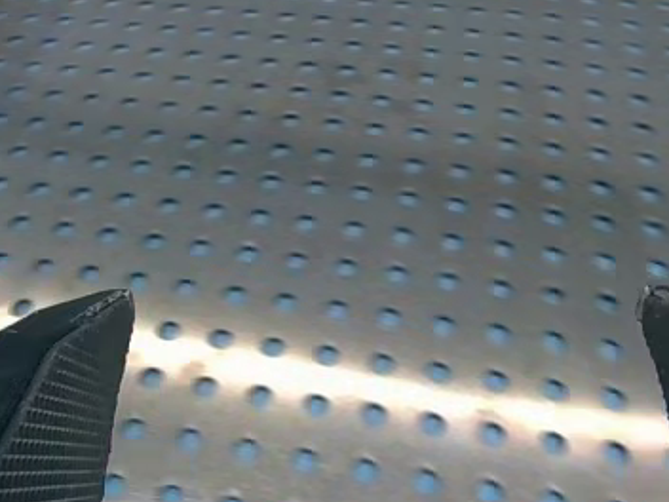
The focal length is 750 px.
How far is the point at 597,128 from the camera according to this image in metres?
0.313

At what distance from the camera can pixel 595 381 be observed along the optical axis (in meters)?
0.239

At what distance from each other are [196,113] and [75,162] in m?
0.055

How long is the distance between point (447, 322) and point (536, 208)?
0.063 meters

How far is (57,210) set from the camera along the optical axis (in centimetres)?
28.5

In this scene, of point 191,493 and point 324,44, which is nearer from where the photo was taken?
point 191,493

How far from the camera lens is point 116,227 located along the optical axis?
10.99 inches

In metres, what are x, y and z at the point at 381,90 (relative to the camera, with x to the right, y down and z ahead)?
(0.020, -0.070, 0.328)

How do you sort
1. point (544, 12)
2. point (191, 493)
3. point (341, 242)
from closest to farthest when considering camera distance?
point (191, 493) → point (341, 242) → point (544, 12)

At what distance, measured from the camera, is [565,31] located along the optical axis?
0.354m

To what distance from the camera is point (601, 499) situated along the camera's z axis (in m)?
0.216

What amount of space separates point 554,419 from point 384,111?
148mm

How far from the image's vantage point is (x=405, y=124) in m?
0.315

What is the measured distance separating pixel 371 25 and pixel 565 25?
9.1cm

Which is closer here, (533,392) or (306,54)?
(533,392)

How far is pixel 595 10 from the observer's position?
14.29 inches

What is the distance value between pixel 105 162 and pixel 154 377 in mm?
106

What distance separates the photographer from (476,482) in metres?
0.218

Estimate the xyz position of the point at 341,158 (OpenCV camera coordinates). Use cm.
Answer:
(0.2, -3.7, 30.2)

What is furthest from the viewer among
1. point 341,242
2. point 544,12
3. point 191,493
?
point 544,12

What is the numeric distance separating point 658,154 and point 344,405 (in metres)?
0.167

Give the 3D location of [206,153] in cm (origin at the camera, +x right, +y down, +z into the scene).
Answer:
(-5.3, -4.0, 30.5)

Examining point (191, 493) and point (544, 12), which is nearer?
point (191, 493)
